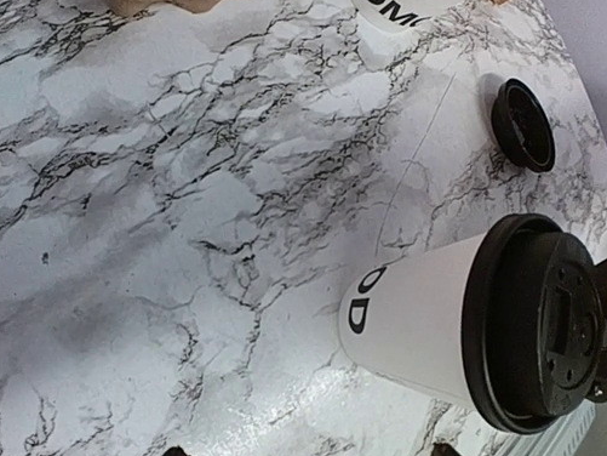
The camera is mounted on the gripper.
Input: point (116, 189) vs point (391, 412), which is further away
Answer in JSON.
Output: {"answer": "point (391, 412)"}
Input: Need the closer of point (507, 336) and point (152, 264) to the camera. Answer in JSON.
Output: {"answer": "point (507, 336)"}
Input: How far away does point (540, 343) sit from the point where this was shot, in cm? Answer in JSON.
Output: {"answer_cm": 11.5}
